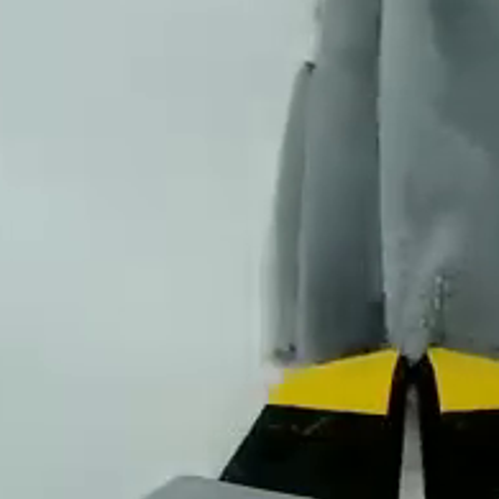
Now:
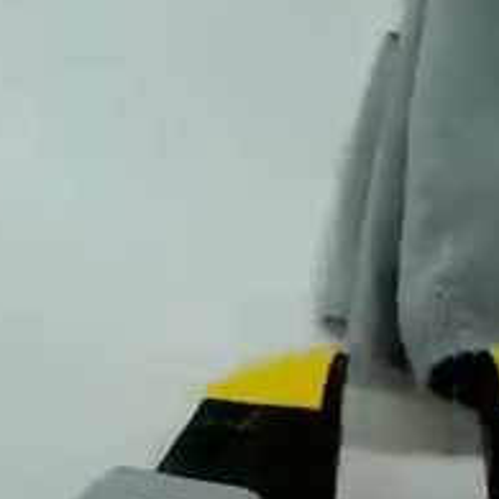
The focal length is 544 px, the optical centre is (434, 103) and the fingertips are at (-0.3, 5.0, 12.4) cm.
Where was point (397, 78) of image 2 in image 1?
[321, 107]
